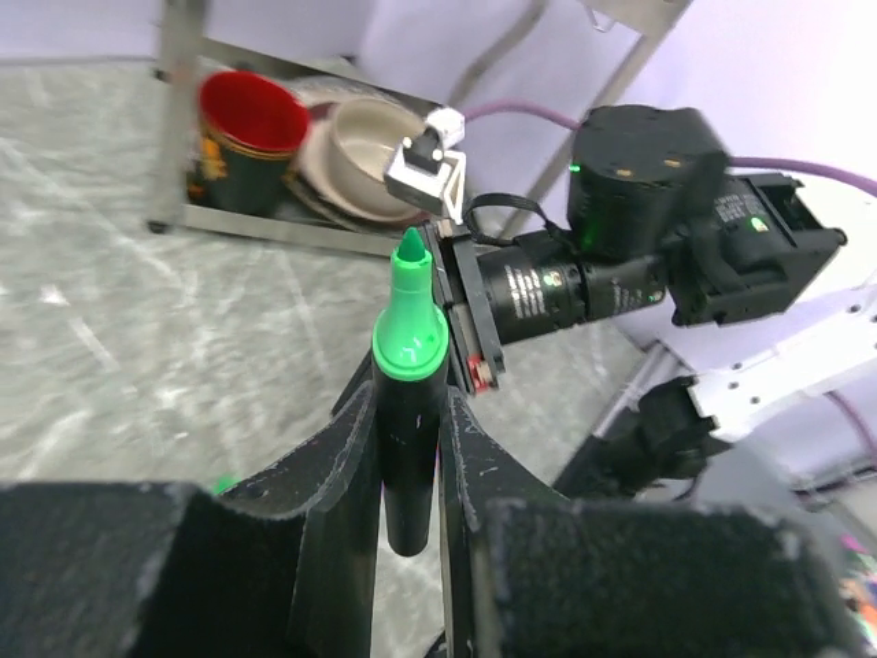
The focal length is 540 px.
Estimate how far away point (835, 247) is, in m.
0.283
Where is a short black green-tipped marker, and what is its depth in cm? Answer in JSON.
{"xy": [409, 336], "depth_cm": 11.1}
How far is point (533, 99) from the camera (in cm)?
79.7
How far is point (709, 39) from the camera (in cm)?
64.1
